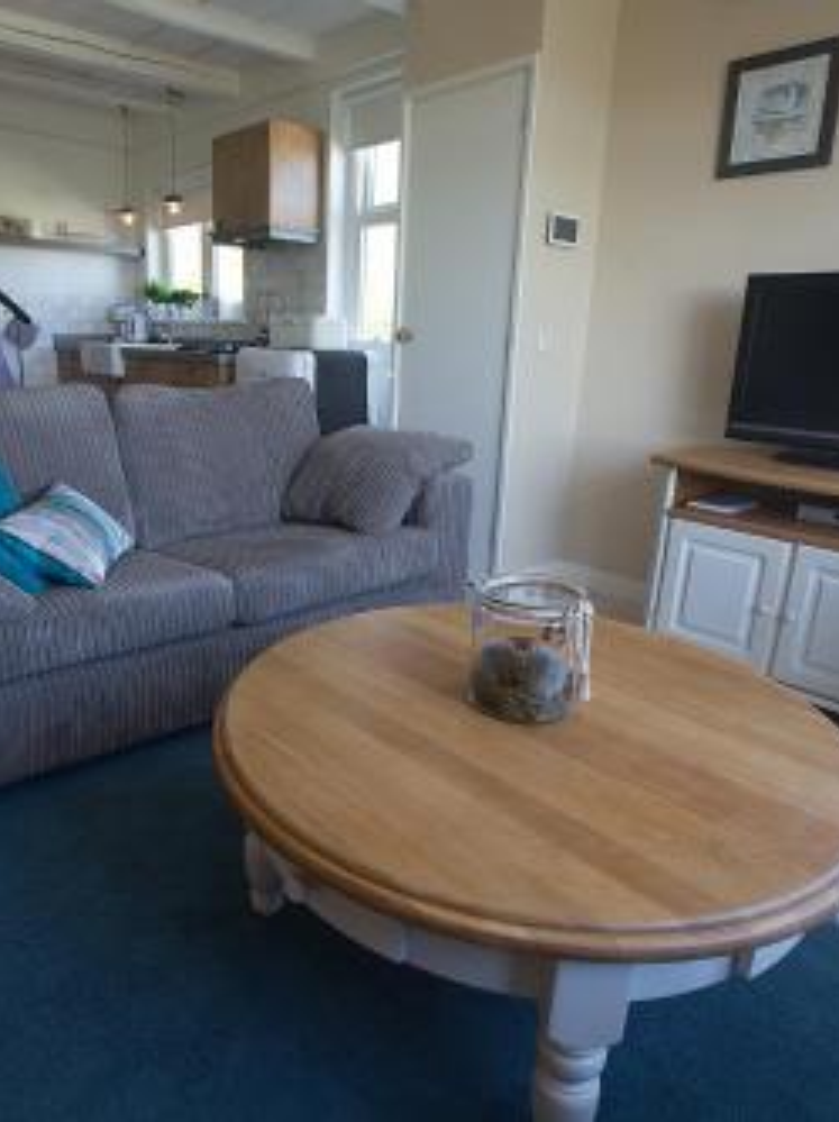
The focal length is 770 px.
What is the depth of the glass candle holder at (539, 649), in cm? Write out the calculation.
Opposite edges: (529, 575), (529, 725)
True size ~ 23.9 cm
Size in pixels = 725 - 575 = 150 px
Depth = focal length * true size / size in pixels = 770 * 23.9 / 150 = 122.7 cm
